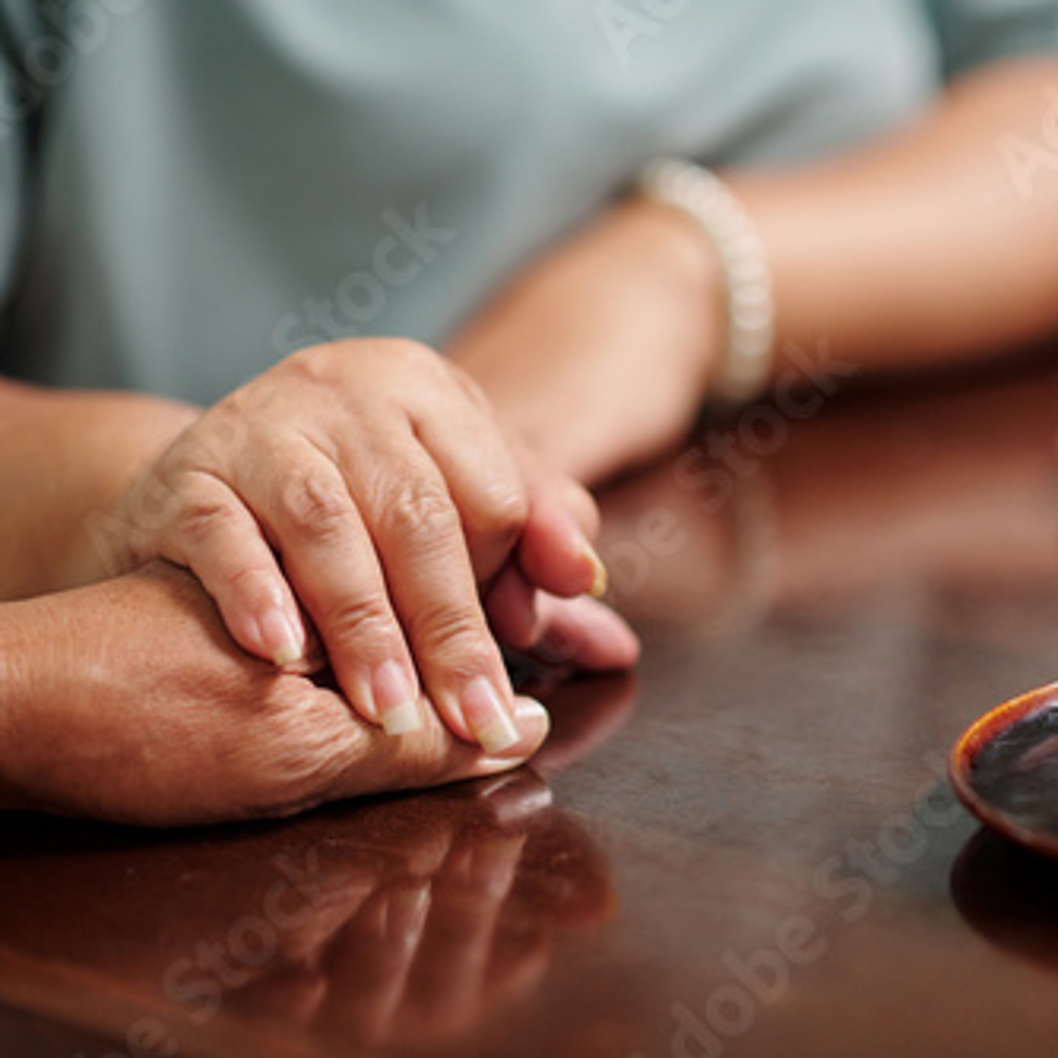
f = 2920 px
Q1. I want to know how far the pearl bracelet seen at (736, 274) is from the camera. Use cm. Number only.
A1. 92.1

